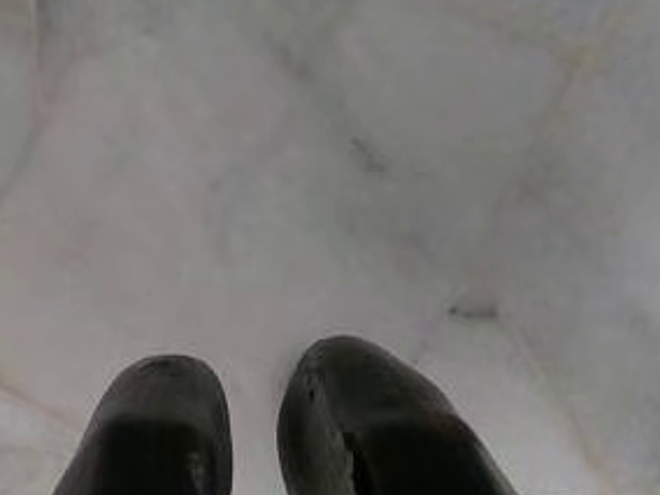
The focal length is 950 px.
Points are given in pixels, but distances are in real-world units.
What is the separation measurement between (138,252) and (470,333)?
239 millimetres

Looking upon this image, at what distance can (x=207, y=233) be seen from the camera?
0.68 metres

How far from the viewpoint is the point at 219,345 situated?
66.8 cm

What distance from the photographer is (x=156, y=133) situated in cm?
68.3

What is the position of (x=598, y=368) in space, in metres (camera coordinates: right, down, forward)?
(0.178, 0.083, 0.666)

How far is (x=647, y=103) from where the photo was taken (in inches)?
26.91

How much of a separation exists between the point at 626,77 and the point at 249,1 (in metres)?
0.26

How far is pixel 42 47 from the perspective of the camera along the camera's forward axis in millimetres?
689

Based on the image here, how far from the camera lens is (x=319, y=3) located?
2.272 ft

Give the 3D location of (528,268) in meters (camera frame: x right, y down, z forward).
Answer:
(0.132, 0.016, 0.672)

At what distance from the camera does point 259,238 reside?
2.215 feet

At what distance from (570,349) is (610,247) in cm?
7.4

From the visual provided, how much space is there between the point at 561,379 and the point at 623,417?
4.7cm

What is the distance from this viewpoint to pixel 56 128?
2.242ft

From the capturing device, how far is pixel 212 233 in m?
0.68

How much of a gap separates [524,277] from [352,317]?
0.12 metres

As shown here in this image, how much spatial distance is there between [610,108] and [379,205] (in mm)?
166

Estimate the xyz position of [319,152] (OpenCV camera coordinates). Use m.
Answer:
(-0.009, -0.066, 0.681)
